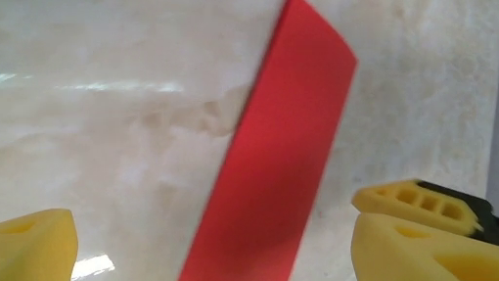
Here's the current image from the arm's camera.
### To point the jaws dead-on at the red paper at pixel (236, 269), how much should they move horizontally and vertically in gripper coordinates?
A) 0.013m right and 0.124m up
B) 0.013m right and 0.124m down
B

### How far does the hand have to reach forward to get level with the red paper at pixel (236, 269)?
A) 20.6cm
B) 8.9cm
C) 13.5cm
B

